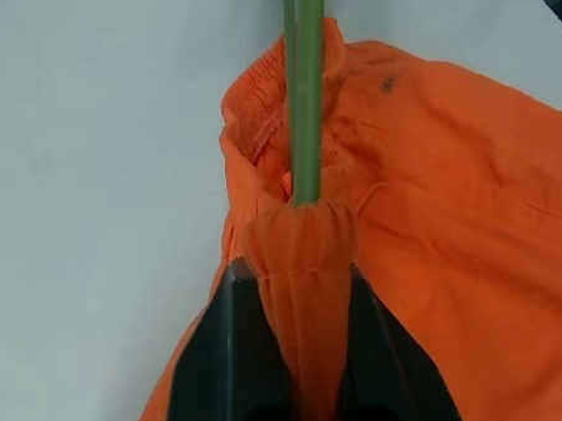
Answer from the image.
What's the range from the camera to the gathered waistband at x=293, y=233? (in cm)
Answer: Roughly 6.3 cm
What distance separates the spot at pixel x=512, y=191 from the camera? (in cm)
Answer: Roughly 21.1 cm
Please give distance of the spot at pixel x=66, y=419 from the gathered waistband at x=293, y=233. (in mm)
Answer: Roughly 231 mm
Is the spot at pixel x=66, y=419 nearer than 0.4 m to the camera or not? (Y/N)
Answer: Y
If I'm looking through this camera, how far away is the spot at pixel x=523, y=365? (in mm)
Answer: Roughly 193 mm
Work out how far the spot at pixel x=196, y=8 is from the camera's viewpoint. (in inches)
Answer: Roughly 13.3 in
